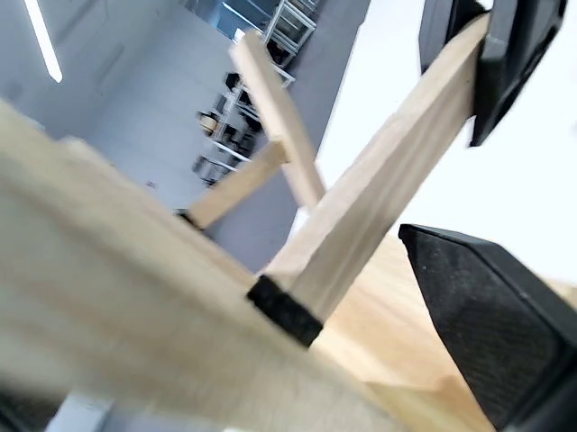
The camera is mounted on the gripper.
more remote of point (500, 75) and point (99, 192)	point (500, 75)
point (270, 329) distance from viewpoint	72 millimetres
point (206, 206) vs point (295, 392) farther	point (206, 206)
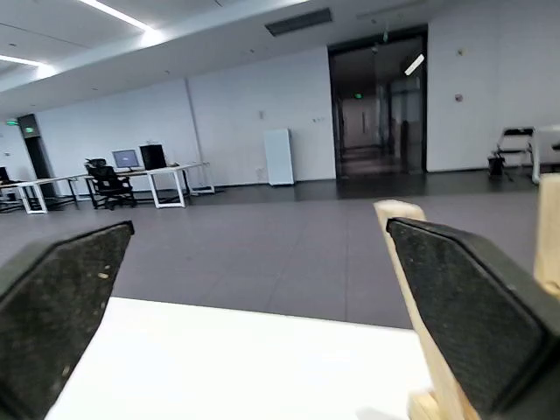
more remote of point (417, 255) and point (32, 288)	point (417, 255)
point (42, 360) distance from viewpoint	57 millimetres
